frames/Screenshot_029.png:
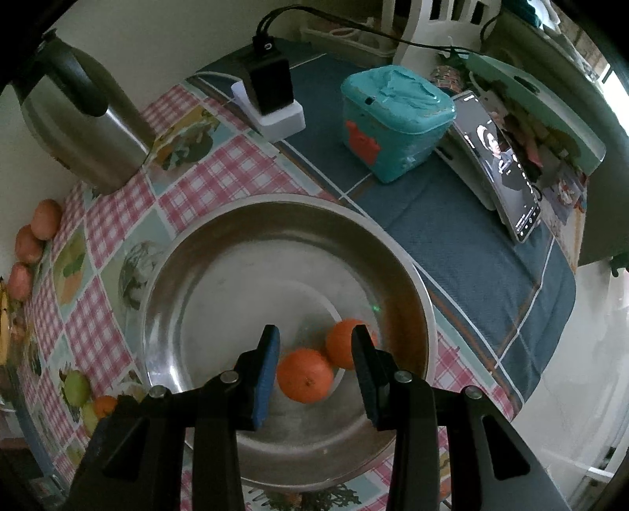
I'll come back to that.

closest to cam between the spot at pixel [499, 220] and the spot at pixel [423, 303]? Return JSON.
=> {"estimate": "spot at pixel [423, 303]"}
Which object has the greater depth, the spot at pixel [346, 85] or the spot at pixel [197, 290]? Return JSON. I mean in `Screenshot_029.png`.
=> {"estimate": "spot at pixel [197, 290]"}
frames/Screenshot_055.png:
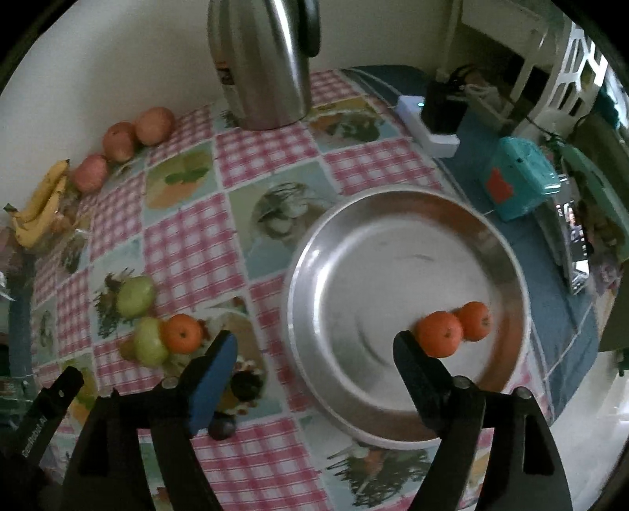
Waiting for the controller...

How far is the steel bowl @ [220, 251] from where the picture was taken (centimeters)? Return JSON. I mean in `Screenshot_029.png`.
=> {"estimate_cm": 19.8}
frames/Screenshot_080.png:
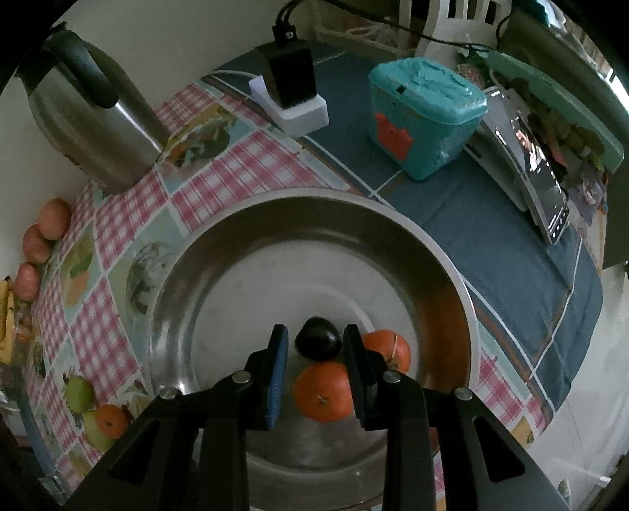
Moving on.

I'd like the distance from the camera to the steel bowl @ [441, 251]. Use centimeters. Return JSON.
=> {"estimate_cm": 13.8}
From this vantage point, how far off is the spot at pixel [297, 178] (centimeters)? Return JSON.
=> {"estimate_cm": 20.3}
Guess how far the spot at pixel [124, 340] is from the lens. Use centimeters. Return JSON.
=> {"estimate_cm": 18.3}
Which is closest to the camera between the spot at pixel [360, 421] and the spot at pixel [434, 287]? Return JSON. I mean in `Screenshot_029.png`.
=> {"estimate": "spot at pixel [360, 421]"}
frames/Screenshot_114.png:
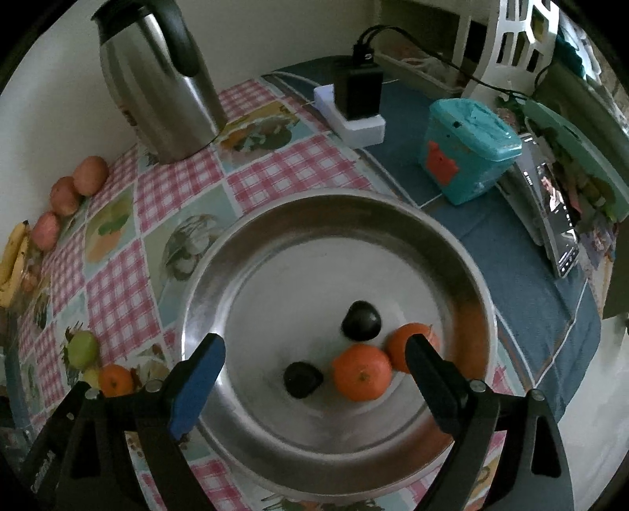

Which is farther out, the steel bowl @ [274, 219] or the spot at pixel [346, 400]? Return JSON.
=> {"estimate": "steel bowl @ [274, 219]"}
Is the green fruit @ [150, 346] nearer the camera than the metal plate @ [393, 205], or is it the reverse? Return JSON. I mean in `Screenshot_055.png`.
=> {"estimate": "green fruit"}
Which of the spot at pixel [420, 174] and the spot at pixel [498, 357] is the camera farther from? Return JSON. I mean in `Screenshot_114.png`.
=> {"estimate": "spot at pixel [420, 174]"}
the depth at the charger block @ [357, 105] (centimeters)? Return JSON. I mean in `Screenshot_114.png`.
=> {"estimate_cm": 20.3}
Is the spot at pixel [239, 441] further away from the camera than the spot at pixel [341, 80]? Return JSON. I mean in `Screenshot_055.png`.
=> {"estimate": false}
